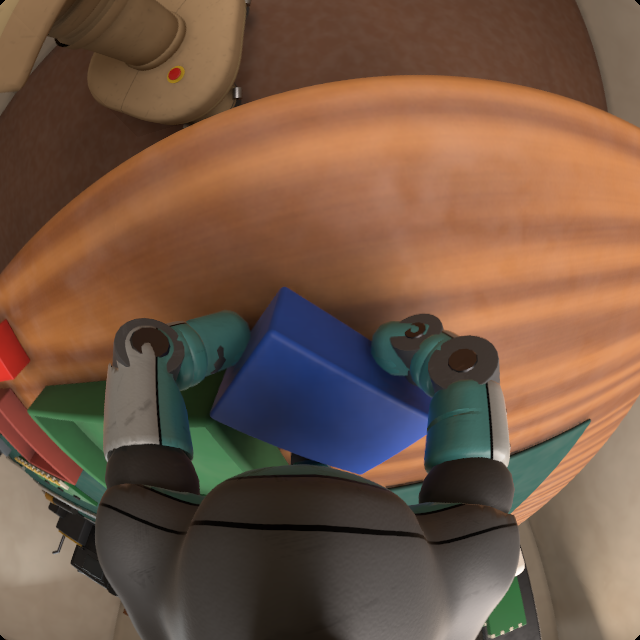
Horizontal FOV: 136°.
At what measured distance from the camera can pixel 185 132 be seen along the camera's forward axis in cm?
9.1

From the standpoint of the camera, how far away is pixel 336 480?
29 mm

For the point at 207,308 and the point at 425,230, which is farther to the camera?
the point at 207,308

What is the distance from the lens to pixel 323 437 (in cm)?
10.6

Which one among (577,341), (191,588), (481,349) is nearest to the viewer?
(191,588)

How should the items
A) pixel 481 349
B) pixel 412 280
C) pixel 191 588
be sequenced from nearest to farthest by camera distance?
pixel 191 588
pixel 481 349
pixel 412 280

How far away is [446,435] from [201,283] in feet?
0.410

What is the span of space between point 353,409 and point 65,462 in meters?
0.527

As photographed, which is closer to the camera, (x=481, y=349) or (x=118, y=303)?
(x=481, y=349)

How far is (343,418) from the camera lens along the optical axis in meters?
0.099

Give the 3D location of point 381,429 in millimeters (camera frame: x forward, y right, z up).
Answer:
(103, 25, -45)

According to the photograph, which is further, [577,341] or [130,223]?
[577,341]

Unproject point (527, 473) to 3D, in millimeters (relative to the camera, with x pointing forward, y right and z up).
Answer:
(256, 291, -215)

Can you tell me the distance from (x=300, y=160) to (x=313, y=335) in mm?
72

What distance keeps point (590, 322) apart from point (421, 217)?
0.177 meters

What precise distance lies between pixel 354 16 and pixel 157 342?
1.027 m

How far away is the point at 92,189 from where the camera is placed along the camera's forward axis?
3.89 inches

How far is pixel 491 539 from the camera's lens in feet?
0.102

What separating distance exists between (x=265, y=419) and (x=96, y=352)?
160mm

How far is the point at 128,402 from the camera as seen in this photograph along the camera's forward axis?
0.052m

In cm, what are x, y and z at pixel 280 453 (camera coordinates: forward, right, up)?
(19.9, -3.2, -10.8)

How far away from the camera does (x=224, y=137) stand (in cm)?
9.2

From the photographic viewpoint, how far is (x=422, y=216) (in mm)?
110
